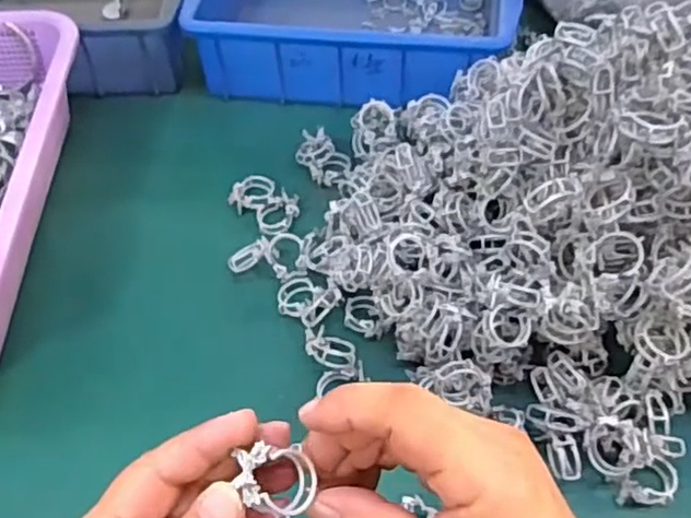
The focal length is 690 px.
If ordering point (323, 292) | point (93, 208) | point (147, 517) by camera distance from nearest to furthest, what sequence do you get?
point (147, 517)
point (323, 292)
point (93, 208)

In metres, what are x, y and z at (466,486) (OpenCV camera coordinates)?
(0.037, 0.072, 0.218)

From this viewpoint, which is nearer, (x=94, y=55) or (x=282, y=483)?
(x=282, y=483)

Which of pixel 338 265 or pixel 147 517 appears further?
pixel 338 265

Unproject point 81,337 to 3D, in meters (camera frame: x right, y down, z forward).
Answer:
(-0.173, 0.052, 0.441)

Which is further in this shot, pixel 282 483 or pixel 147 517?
pixel 282 483

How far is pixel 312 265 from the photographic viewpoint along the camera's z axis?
0.442 m

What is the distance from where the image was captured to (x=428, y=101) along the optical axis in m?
0.477

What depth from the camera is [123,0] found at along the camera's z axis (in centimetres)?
64.6

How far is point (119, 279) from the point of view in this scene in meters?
0.465

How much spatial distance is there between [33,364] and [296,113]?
27.4cm

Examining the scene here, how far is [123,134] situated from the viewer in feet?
1.787

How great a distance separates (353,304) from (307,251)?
0.149ft

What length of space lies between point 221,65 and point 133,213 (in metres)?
0.137

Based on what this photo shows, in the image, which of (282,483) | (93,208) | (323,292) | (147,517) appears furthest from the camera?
(93,208)

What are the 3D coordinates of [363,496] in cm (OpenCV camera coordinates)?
(0.6, 8.6, 24.7)

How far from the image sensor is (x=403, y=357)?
16.01 inches

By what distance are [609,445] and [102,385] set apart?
297 millimetres

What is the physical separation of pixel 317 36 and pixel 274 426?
0.340 meters

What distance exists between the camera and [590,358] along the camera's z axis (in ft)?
1.285

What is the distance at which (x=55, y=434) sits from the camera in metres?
0.398

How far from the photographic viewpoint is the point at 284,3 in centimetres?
62.8

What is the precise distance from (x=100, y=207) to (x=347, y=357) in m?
0.221
